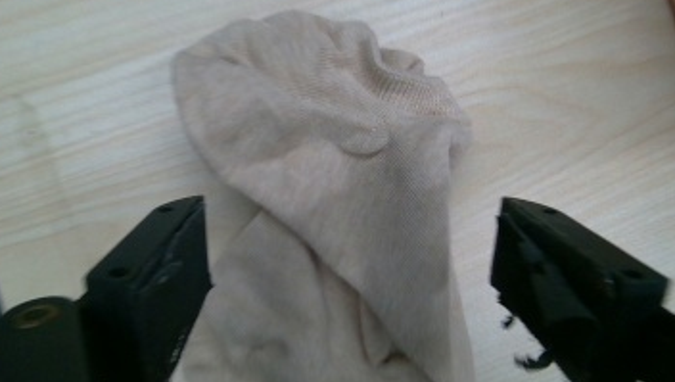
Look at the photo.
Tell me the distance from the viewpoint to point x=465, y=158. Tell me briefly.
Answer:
Looks like 16.8 cm.
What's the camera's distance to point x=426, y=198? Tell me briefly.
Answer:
About 12.6 cm from the camera.
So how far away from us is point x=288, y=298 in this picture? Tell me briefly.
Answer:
Estimated at 15.0 cm.
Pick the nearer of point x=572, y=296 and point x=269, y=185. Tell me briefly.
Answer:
Point x=572, y=296 is nearer.
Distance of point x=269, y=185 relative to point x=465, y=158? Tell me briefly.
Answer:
roughly 8.0 cm
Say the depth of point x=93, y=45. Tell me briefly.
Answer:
Looks like 15.9 cm.
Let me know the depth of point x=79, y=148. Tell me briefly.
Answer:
Depth: 15.6 cm.
